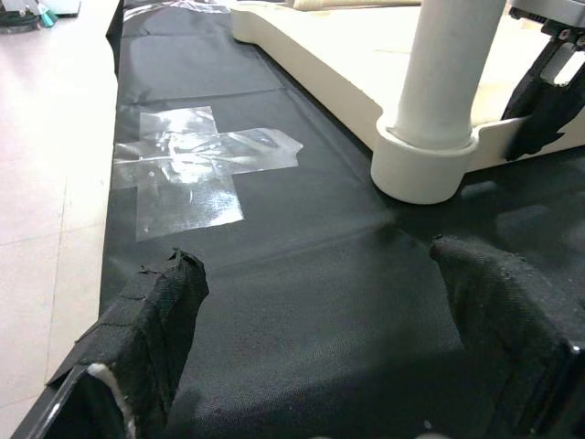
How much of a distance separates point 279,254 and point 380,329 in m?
0.062

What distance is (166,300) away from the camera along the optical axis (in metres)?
0.078

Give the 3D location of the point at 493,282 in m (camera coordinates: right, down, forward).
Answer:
(0.041, 0.013, 0.078)

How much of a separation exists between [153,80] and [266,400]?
329mm

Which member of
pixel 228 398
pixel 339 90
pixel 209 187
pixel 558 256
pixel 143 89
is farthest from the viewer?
pixel 143 89

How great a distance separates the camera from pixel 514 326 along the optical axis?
7.0 cm

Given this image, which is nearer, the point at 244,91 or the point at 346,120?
the point at 346,120

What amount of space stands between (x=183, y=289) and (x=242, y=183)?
152 mm

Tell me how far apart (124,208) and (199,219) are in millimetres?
46

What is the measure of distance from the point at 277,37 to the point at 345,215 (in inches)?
10.32

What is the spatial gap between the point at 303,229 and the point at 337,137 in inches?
4.36

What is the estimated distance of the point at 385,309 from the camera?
0.532 ft

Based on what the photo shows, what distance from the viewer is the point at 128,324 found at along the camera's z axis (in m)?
0.067

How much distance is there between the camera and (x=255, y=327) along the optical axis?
15.4 cm

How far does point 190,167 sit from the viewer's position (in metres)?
0.244

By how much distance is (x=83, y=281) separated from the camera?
1031 millimetres

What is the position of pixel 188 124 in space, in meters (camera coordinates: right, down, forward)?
(-0.087, -0.075, 0.289)

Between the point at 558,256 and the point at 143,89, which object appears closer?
the point at 558,256

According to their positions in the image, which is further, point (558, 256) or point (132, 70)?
point (132, 70)

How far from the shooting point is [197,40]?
458mm

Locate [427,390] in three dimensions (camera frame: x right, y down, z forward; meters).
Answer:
(0.048, 0.063, 0.137)

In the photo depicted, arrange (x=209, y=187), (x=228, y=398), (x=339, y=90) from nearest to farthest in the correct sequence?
(x=228, y=398) → (x=209, y=187) → (x=339, y=90)

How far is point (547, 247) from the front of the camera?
19.6 cm
